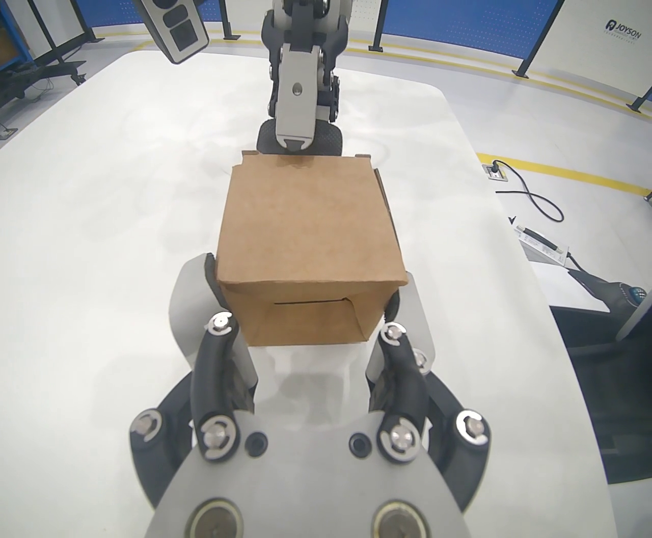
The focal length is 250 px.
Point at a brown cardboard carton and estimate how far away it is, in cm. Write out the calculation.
Pixel: (311, 262)
Endpoints: (218, 248), (399, 248)
Span in pixels = 399 − 218 = 181 px
True span ≈ 7.8 cm
Distance from the camera = focal length × true span ÷ span in pixels = 250 × 7.8 ÷ 181 = 10.8 cm
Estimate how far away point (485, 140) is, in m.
1.50
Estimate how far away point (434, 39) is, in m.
2.21
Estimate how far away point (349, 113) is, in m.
0.35
